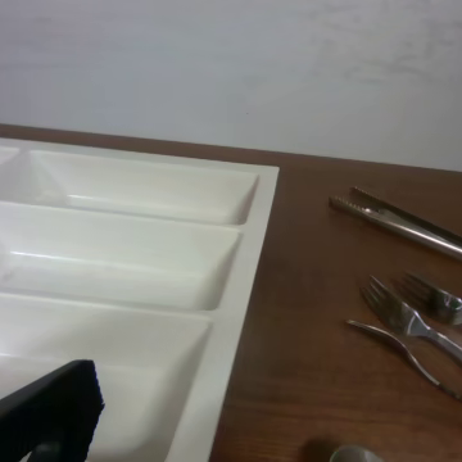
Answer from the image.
[request] The fork @ <444, 306>, left of the hand or right of it?
Options: left | right
[reply] right
[request] from the fingertips, is the thin metal utensil @ <379, 333> under 40 centimetres away
Options: Yes | No
[reply] Yes
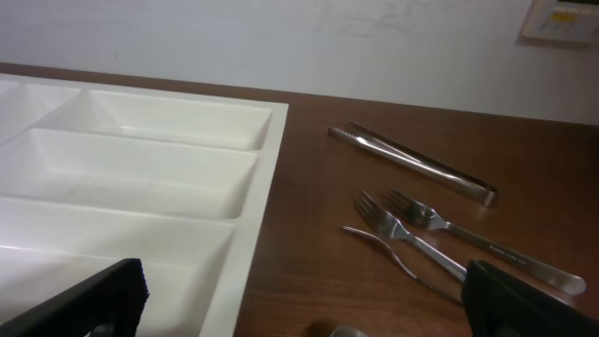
[request] The thin metal utensil @ <368, 236>, left of the hand or right of it?
Options: left | right
[reply] right
[request] from the fingertips, is the fork @ <421, 216> under 12 centimetres away
Options: Yes | No
[reply] No
